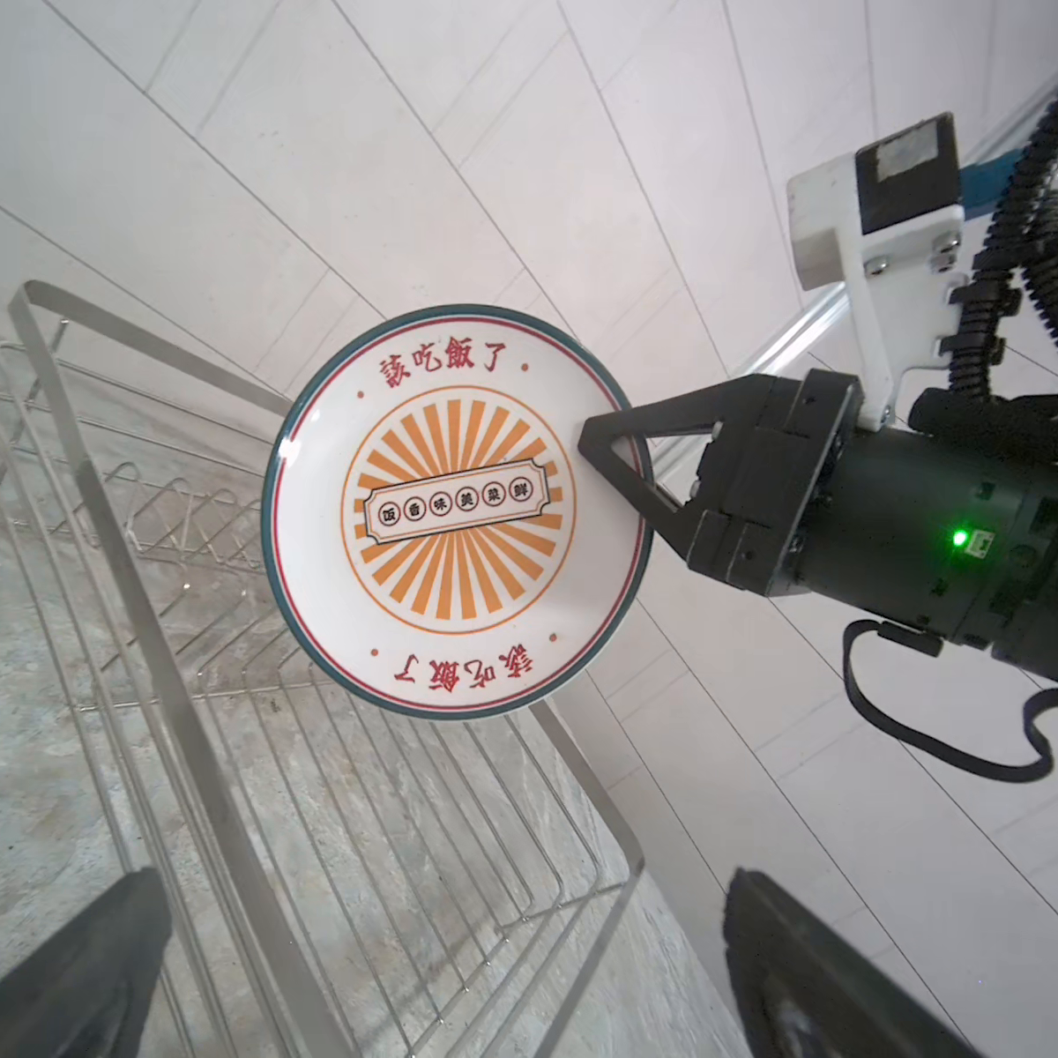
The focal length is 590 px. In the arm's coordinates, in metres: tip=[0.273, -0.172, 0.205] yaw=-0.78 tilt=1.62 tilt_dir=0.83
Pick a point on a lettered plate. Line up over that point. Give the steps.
Lettered plate: pixel (457, 553)
Where the gripper would land: below the picture
Error right in the picture ≈ 0.019 m
Error up in the picture ≈ 0.187 m
Picture right, in the arm's axes = (cos(yaw), sin(yaw)) = (cos(-0.78), sin(-0.78)) = (0.711, -0.703)
Picture up, in the arm's axes = (-sin(yaw), cos(yaw)) = (0.703, 0.711)
Move = error right × picture right + error up × picture up = 0.019 × (0.711, -0.703) + 0.187 × (0.703, 0.711) = (0.145, 0.120) m
New position = tip + move = (0.273, -0.172) + (0.145, 0.120) = (0.418, -0.052) m
Distance to move = √(0.145² + 0.120²) = 0.188 m
Lined up before the move (within 0.02 m)? 0.188 ≥ 0.02, so no
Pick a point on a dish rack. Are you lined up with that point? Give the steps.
Dish rack: pixel (398, 865)
Where the gripper would land: below the picture
Error right in the picture ≈ 0.146 m
Error up in the picture ≈ 0.225 m
Picture right, in the arm's axes = (cos(yaw), sin(yaw)) = (cos(-0.78), sin(-0.78)) = (0.711, -0.703)
Picture up, in the arm's axes = (-sin(yaw), cos(yaw)) = (0.703, 0.711)
Move = error right × picture right + error up × picture up = 0.146 × (0.711, -0.703) + 0.225 × (0.703, 0.711) = (0.262, 0.057) m
New position = tip + move = (0.273, -0.172) + (0.262, 0.057) = (0.535, -0.115) m
Distance to move = √(0.262² + 0.057²) = 0.268 m
Lined up (within 0.02 m)? 0.268 ≥ 0.02, so no
